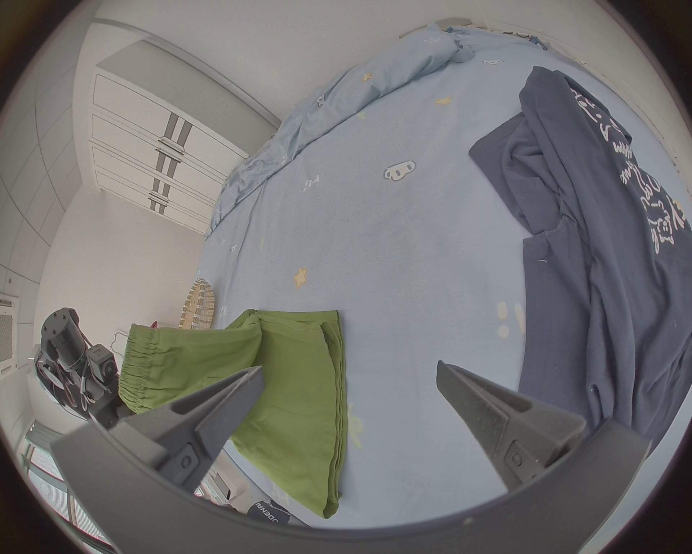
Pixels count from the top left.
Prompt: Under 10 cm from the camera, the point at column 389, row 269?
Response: no

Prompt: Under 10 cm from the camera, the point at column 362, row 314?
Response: no

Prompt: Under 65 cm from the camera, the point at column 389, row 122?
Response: yes

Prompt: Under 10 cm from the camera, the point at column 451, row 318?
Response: no

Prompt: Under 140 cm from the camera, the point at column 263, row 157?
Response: yes

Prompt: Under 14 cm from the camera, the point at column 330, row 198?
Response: no

